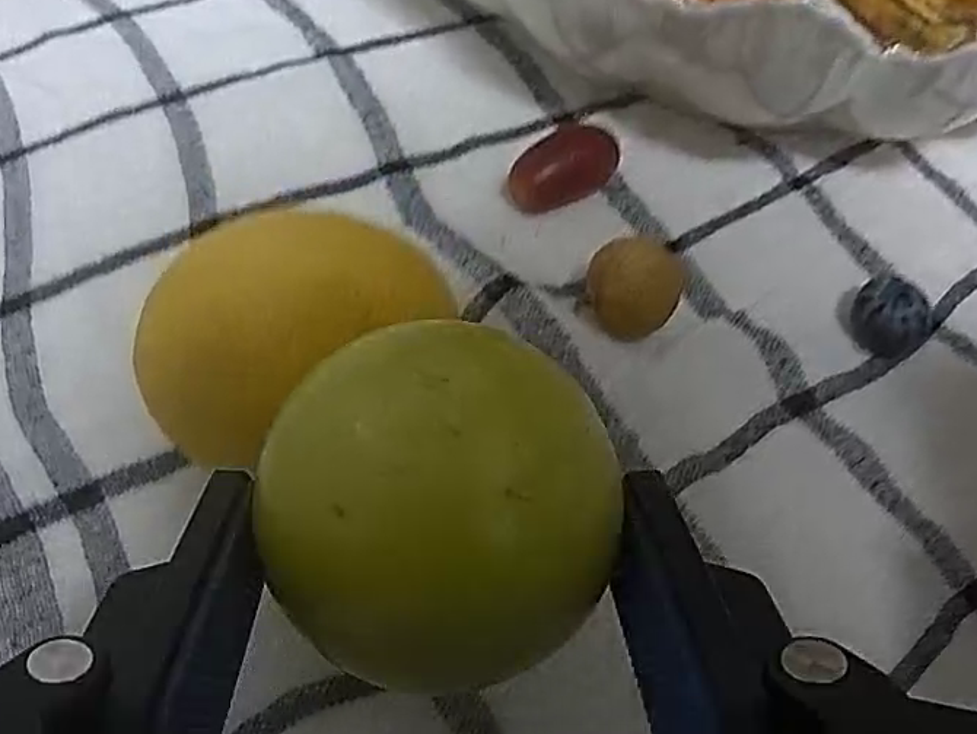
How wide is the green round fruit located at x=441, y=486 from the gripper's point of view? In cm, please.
4.4 centimetres

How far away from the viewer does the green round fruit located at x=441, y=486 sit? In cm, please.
9.4 centimetres

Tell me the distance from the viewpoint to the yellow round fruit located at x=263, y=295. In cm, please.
15.0 centimetres

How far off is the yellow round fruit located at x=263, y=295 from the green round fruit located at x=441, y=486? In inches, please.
2.6 inches

